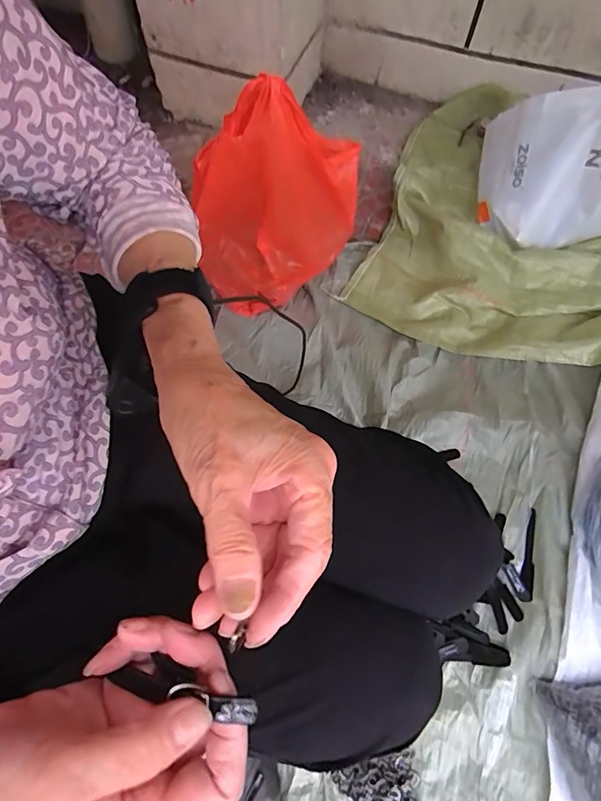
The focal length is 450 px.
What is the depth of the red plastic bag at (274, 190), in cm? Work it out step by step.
Endpoints: (274, 74), (274, 305)
Actual size ≈ 36.0 cm
Apparent size = 305 − 74 = 231 px
Depth = focal length × actual size ÷ apparent size = 450 × 36.0 ÷ 231 = 70.1 cm
